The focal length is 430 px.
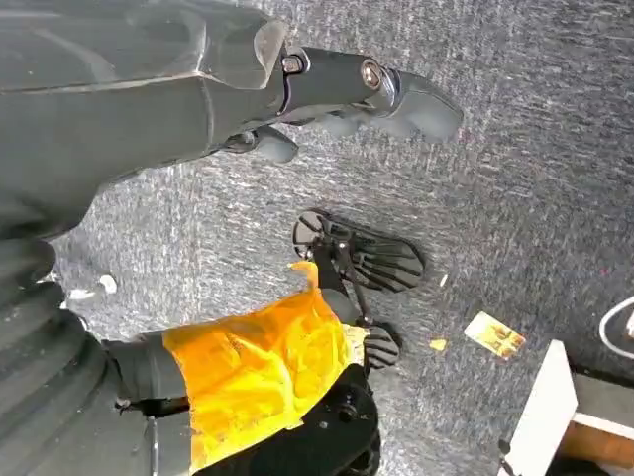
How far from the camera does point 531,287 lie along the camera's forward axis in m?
0.627

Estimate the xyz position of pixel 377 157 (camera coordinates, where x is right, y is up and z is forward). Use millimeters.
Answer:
(97, 127, 663)

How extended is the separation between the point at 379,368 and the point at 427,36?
572 millimetres

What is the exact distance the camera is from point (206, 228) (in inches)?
33.71

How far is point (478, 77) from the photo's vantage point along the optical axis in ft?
1.857

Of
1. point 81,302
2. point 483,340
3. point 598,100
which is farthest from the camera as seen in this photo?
point 81,302

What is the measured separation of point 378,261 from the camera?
2.309ft

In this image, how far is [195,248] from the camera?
0.886m

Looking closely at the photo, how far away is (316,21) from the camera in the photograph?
63.2cm

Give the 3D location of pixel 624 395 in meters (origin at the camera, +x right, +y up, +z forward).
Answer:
(0.449, -0.230, 0.576)

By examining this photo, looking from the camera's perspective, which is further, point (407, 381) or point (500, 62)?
point (407, 381)

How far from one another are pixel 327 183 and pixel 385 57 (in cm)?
21.8

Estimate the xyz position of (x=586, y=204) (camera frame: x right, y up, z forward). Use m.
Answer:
(0.376, 0.046, 0.558)

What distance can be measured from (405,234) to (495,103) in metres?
0.238

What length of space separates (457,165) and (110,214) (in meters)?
0.737

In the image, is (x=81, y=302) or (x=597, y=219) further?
(x=81, y=302)

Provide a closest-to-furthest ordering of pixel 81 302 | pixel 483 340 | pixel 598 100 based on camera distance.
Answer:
pixel 598 100, pixel 483 340, pixel 81 302

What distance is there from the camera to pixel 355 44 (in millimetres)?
620

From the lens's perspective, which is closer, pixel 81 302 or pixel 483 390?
pixel 483 390

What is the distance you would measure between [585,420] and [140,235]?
2.875ft

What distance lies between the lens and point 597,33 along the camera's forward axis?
0.493 m

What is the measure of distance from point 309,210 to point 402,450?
0.527 metres

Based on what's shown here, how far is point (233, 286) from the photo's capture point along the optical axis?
0.878 m
